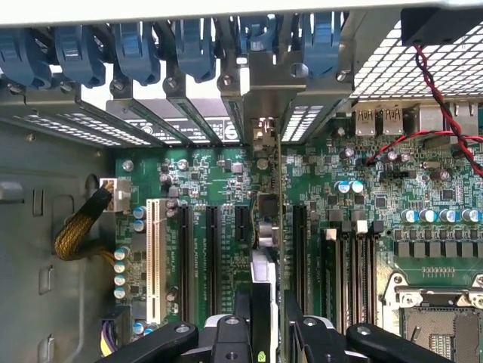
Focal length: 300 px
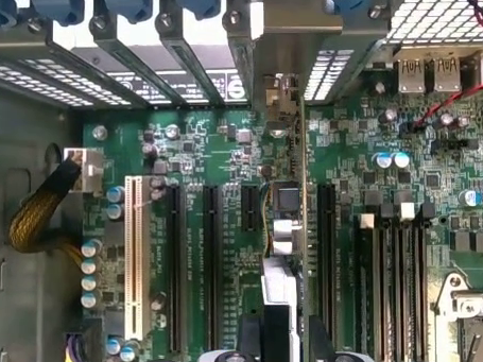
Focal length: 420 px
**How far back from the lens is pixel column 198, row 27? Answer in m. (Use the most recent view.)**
0.124 metres

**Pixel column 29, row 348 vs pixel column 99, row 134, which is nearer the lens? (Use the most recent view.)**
Pixel column 29, row 348

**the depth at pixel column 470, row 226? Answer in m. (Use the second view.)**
0.220 metres

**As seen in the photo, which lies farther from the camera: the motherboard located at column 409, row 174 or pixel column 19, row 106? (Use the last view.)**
The motherboard located at column 409, row 174

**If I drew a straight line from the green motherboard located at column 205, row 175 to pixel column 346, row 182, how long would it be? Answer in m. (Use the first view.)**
0.101 metres

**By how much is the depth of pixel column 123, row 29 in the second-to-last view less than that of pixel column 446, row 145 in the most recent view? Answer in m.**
0.123 metres

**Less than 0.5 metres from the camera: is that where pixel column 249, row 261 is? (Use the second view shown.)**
Yep

